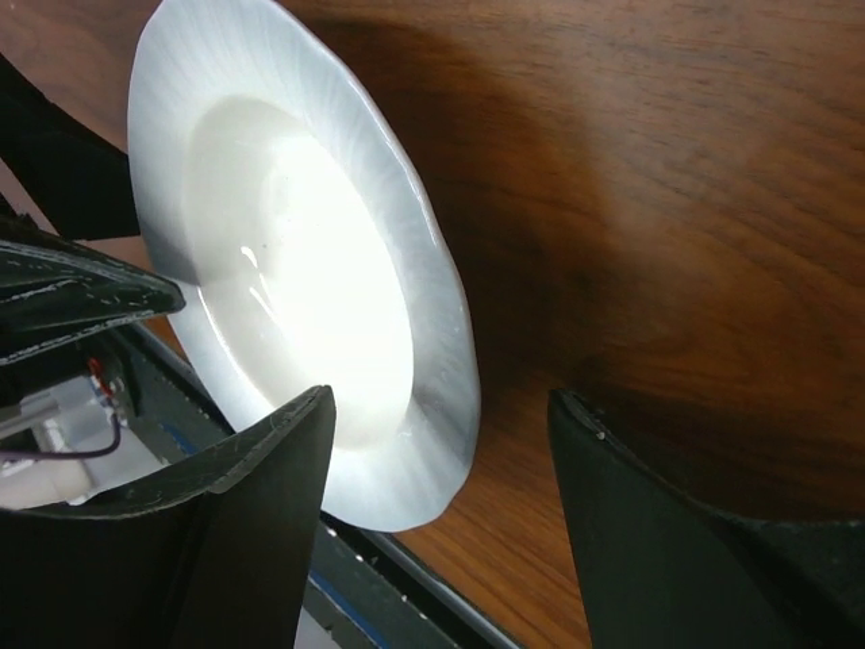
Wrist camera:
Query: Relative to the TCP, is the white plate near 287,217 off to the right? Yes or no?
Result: no
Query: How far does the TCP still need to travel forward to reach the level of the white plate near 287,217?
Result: 7.5 cm forward.
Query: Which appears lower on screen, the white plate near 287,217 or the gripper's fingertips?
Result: The gripper's fingertips.
